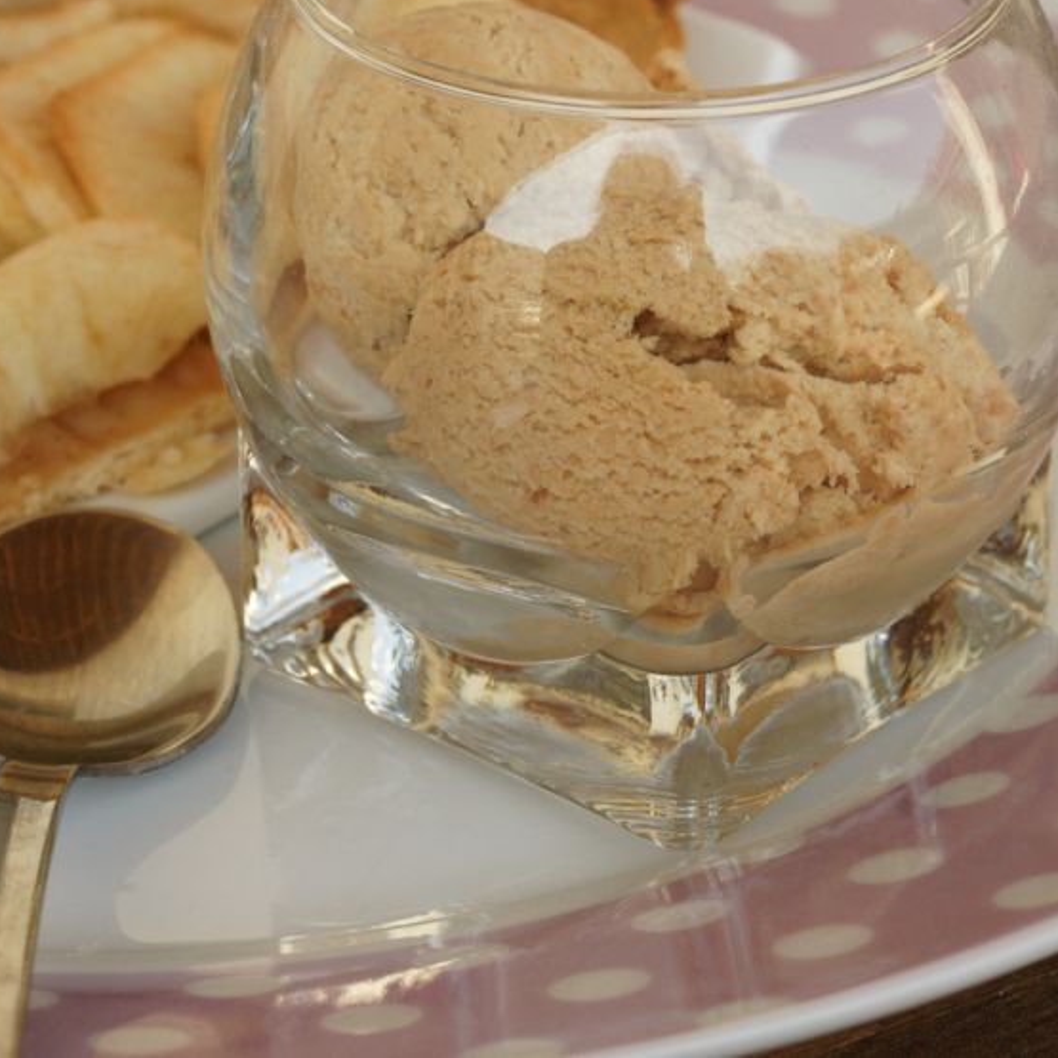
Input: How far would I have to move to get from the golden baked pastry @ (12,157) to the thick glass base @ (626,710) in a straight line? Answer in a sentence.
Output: The thick glass base @ (626,710) lies at a distance from the golden baked pastry @ (12,157) of about 0.112 metres.
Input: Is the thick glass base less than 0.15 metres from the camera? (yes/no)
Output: no
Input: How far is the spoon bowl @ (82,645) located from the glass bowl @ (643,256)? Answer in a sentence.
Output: The distance of the spoon bowl @ (82,645) from the glass bowl @ (643,256) is about 0.073 metres.
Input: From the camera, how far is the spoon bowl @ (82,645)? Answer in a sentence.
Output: Seen from the camera, the spoon bowl @ (82,645) lies at a depth of 0.308 metres.
